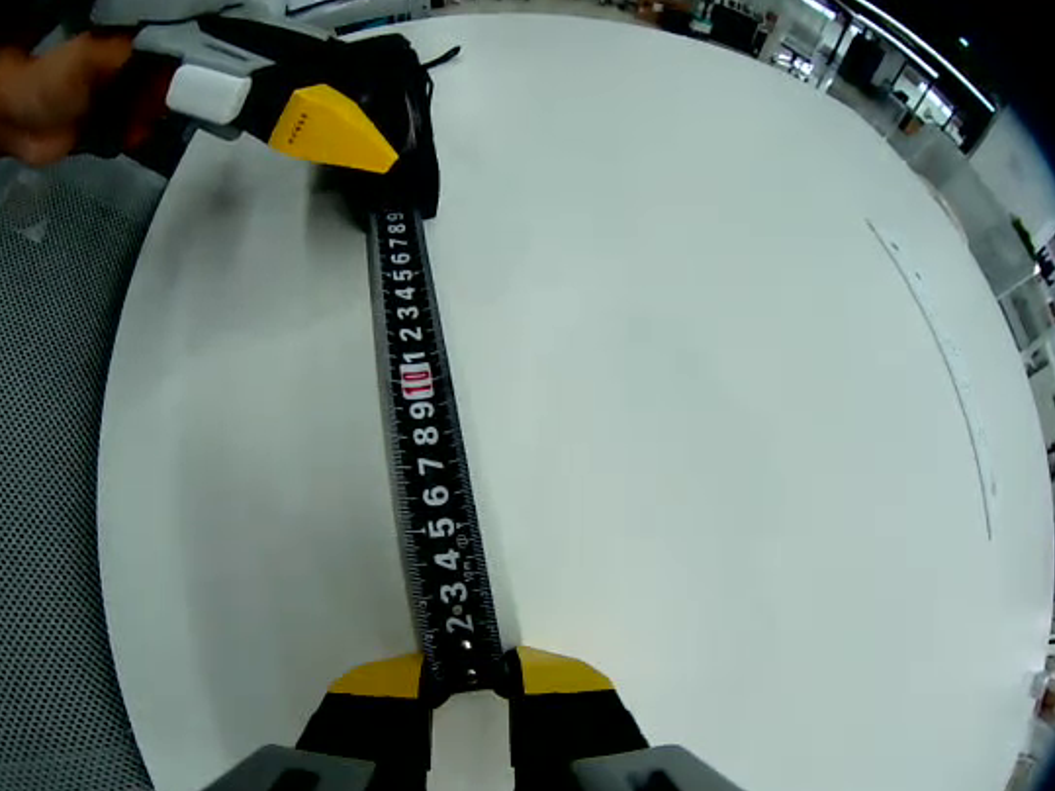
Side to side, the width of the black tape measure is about 2.2cm.
